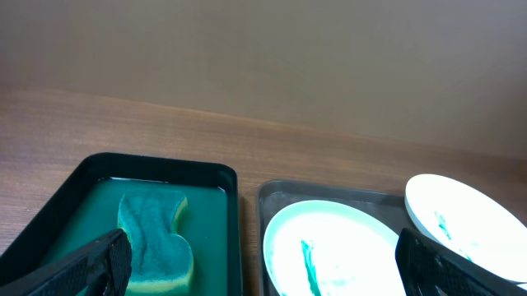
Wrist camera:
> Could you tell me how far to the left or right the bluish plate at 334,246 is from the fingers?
8.6 centimetres to the right, approximately.
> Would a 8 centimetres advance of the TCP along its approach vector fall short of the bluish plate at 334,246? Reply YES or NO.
YES.
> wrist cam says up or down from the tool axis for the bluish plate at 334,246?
Down, as the camera sees it.
